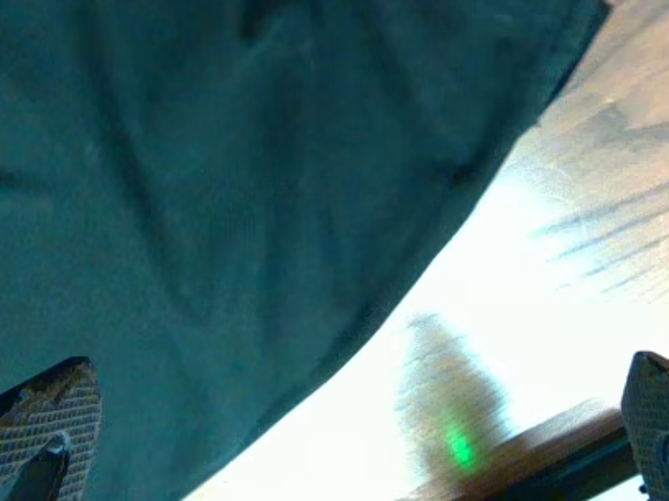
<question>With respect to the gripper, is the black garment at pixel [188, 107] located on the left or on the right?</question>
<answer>left</answer>
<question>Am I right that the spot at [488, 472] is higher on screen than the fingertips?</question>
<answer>no</answer>
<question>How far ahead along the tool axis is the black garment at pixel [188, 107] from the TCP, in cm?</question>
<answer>roughly 11 cm</answer>
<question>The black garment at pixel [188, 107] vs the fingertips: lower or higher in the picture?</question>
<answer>higher</answer>
